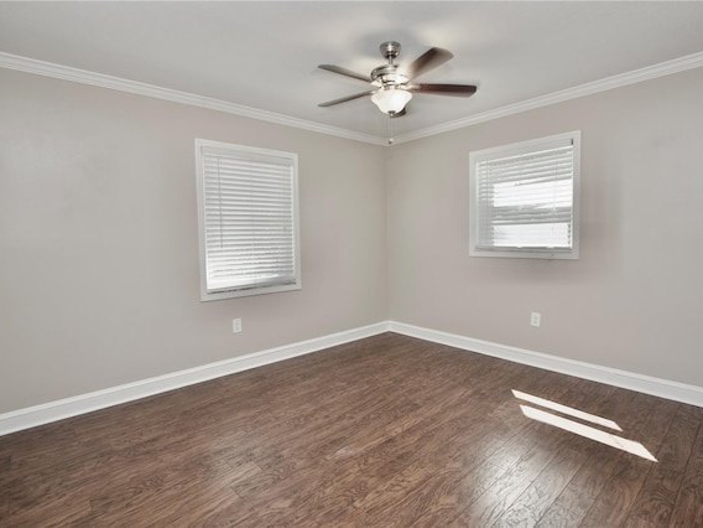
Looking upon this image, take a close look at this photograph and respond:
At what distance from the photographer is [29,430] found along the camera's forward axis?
2667 mm

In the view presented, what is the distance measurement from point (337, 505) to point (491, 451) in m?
1.00

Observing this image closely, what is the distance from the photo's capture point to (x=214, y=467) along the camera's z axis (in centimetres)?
218

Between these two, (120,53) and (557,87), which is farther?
(557,87)

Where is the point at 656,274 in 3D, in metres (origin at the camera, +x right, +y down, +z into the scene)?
(2.36, 0.08, 2.85)

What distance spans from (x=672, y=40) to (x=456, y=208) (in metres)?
2.17

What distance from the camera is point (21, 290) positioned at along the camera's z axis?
2662mm

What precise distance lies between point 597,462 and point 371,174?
368cm

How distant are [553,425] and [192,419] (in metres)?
2.53

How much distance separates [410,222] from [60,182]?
134 inches

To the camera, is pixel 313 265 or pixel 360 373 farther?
pixel 313 265

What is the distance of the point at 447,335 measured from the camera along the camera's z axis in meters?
4.35

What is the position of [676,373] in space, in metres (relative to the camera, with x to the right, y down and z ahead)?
(2.47, 0.83, 2.81)

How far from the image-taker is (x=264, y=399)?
306 centimetres

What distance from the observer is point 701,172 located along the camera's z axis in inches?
104

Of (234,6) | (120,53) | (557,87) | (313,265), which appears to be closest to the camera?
(234,6)

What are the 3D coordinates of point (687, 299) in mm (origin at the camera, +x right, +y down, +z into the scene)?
(2487, 261, 2726)

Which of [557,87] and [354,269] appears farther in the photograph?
[354,269]

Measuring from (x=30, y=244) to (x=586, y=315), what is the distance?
436 cm

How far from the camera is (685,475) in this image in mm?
1971

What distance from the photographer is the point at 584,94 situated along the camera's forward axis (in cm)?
315

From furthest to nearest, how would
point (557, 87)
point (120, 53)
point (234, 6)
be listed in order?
1. point (557, 87)
2. point (120, 53)
3. point (234, 6)

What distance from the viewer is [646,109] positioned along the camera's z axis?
285 cm
